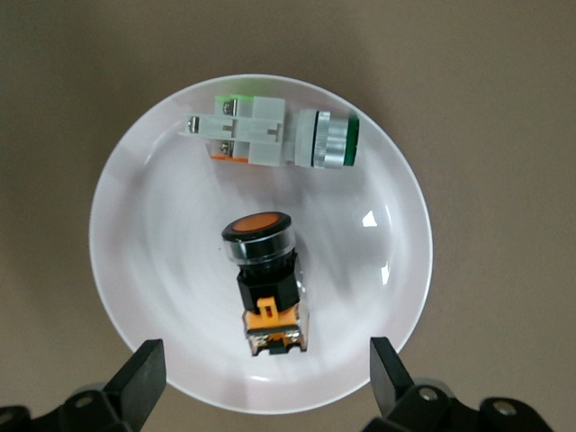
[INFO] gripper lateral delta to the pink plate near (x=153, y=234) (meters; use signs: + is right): -0.070
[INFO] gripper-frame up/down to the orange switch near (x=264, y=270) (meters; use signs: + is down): -0.035
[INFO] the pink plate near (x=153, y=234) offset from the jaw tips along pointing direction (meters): 0.048
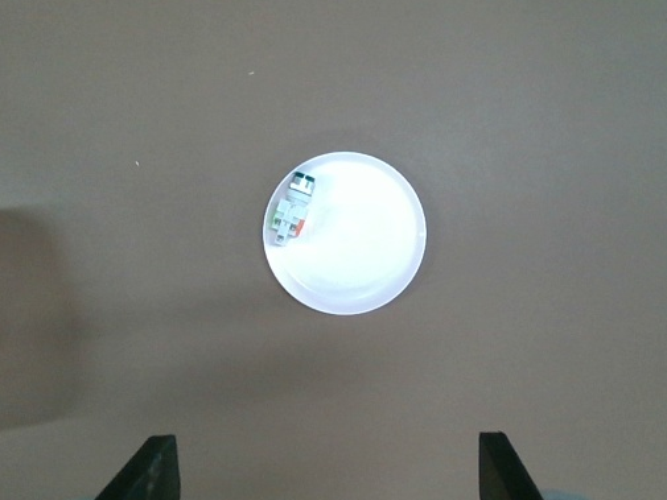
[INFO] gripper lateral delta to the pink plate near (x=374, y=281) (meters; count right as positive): 0.029
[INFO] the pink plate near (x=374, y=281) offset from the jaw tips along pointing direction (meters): 0.436
